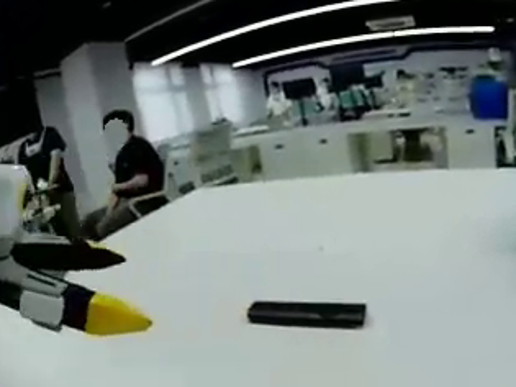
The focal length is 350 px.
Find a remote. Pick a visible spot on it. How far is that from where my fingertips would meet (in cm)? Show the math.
Where the fingertips would meet: pixel (295, 377), depth ≈ 12.8 cm
Remote: pixel (305, 312), depth ≈ 41.2 cm
Forward = object depth - fingertip depth = 41.2 - 12.8 = 28.4 cm
Right of the fingertips ≈ 3.6 cm
Down from the fingertips ≈ 3.6 cm
Distance = √(forward² + right² + down²) = √(28.4² + 3.6² + 3.6²) = 28.9 cm
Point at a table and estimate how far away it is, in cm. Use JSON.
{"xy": [280, 243], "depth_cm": 66.2}
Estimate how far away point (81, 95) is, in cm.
323.8
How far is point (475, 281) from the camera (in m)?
0.404
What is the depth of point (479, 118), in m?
2.292
